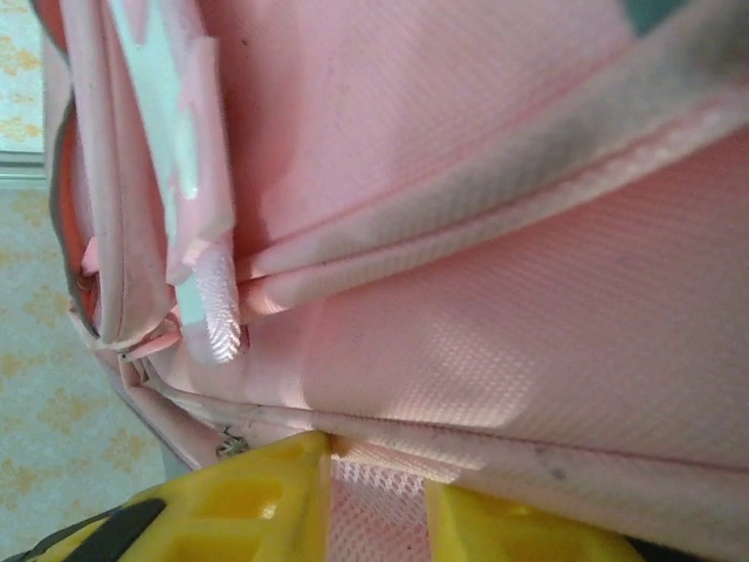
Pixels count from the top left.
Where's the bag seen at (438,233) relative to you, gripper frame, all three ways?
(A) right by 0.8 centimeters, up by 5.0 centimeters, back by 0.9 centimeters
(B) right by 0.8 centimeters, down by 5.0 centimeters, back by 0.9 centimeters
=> (A)
